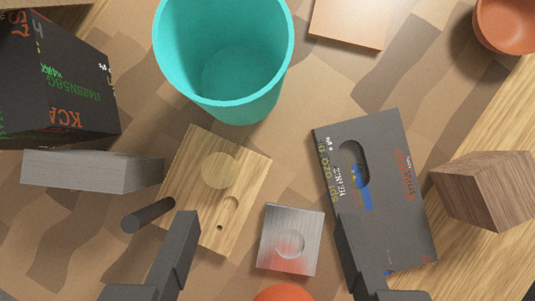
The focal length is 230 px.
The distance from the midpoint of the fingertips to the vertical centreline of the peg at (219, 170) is 4 cm.
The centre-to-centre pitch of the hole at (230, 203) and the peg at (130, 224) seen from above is 6 cm.
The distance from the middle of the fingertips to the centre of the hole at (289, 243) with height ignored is 5 cm.
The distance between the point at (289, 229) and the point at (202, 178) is 10 cm.
